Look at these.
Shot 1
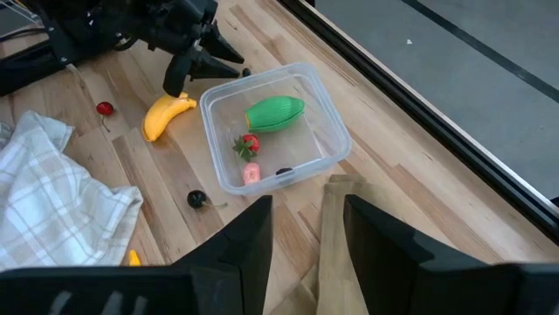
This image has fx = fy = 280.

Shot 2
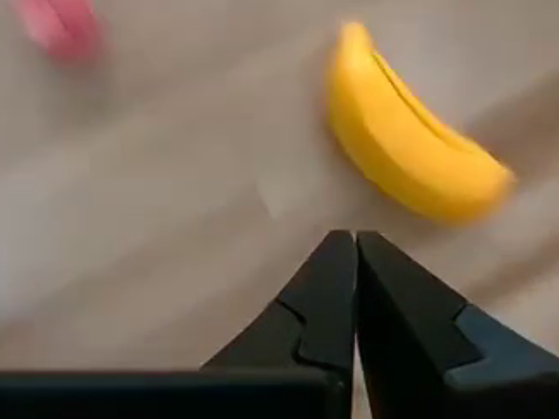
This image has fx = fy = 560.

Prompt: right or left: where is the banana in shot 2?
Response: right

